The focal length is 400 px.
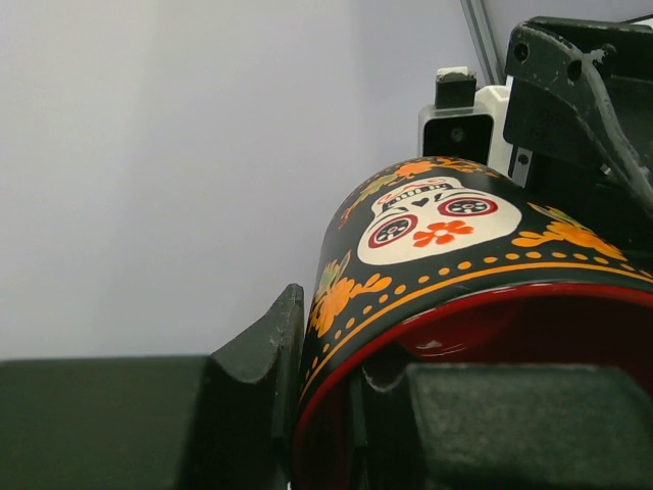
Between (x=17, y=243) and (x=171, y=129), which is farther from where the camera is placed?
(x=171, y=129)

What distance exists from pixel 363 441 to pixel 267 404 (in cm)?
2.1

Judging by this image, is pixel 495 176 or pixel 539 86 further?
pixel 539 86

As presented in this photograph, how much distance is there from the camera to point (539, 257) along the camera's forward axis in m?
0.08

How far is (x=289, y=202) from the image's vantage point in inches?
22.47

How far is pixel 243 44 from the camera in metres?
0.49

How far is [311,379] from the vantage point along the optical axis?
85mm

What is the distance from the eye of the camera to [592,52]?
153 mm

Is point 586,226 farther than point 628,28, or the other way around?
point 586,226

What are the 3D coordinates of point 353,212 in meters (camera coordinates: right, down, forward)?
(0.009, -0.013, 0.143)

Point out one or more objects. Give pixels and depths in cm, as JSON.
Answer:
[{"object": "mug", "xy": [429, 225], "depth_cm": 10.1}]

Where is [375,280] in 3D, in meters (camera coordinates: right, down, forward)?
(0.011, 0.007, 0.093)

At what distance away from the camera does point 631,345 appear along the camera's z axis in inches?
4.53

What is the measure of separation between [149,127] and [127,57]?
0.07 meters

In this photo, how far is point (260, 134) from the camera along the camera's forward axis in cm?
52.2

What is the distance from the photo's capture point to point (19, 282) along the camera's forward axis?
1.326 feet

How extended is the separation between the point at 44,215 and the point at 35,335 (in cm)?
12.9

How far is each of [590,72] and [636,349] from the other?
0.10 metres
